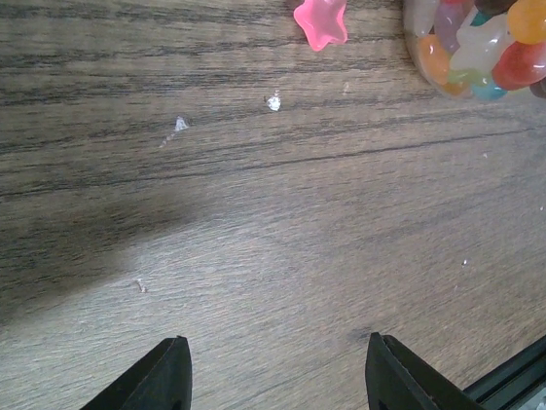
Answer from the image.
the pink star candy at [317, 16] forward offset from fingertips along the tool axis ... 7 cm
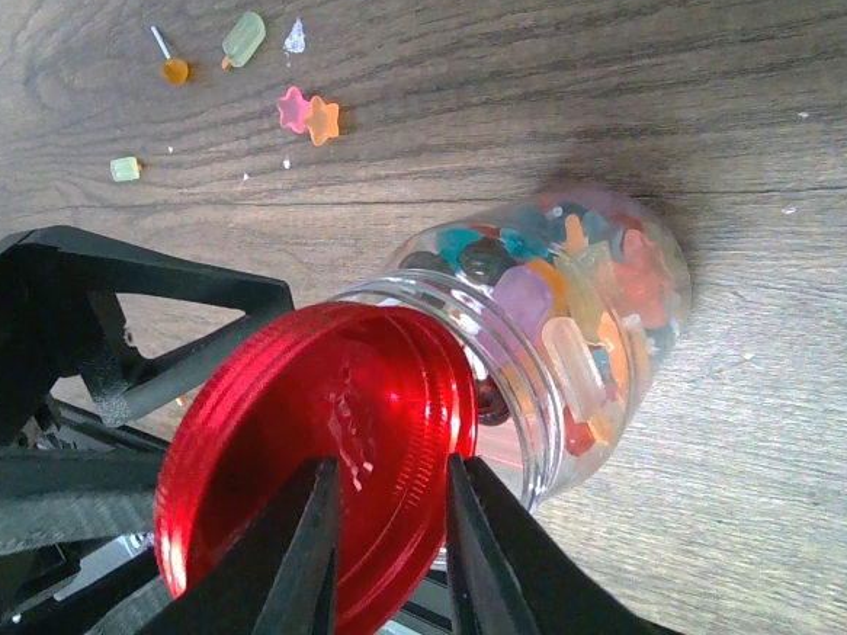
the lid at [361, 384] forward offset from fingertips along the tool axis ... 2 cm
